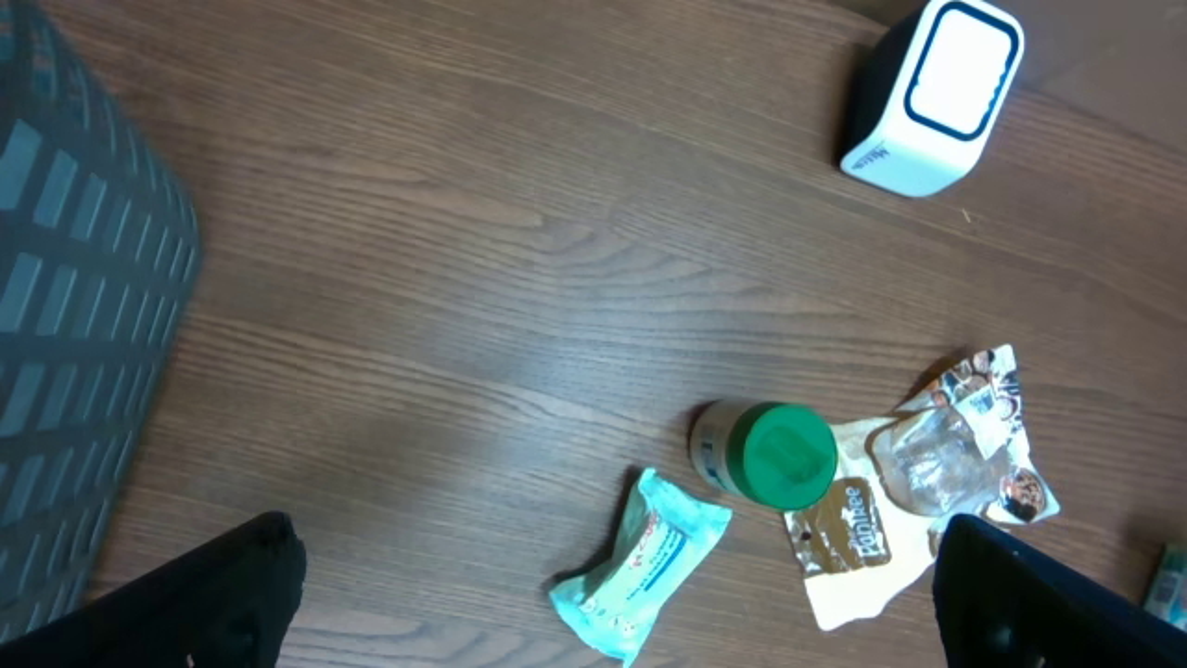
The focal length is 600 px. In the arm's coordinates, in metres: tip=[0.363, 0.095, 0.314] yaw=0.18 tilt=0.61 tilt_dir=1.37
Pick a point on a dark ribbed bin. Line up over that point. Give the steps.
Dark ribbed bin: pixel (101, 256)
Spot straight below the gripper: (472, 432)
Offset right in the picture ~ -0.164 m
Offset up in the picture ~ 0.080 m
Picture right, in the arm's axes = (cos(yaw), sin(yaw)) = (cos(0.18), sin(0.18)) = (0.984, 0.179)
Picture up, in the arm's axes = (-sin(yaw), cos(yaw)) = (-0.179, 0.984)
Move = offset right * picture right + offset up * picture up = -0.164 * (0.984, 0.179) + 0.080 * (-0.179, 0.984) = (-0.176, 0.049) m
New position = tip + move = (0.363, 0.095) + (-0.176, 0.049) = (0.187, 0.144) m
Distance to move = sqrt((-0.176)**2 + 0.049**2) = 0.183 m
Lined up to begin with (within 0.02 m)? 0.183 >= 0.02, so no
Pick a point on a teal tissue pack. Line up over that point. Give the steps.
Teal tissue pack: pixel (607, 602)
Spot straight below the gripper: (472, 432)
Offset right in the picture ~ 0.087 m
Offset up in the picture ~ -0.107 m
Picture right, in the arm's axes = (cos(yaw), sin(yaw)) = (cos(0.18), sin(0.18)) = (0.984, 0.179)
Picture up, in the arm's axes = (-sin(yaw), cos(yaw)) = (-0.179, 0.984)
Move = offset right * picture right + offset up * picture up = 0.087 * (0.984, 0.179) + (-0.107) * (-0.179, 0.984) = (0.105, -0.090) m
New position = tip + move = (0.363, 0.095) + (0.105, -0.090) = (0.468, 0.005) m
Distance to move = sqrt(0.105**2 + (-0.090)**2) = 0.138 m
Lined up to begin with (within 0.02 m)? 0.138 >= 0.02, so no
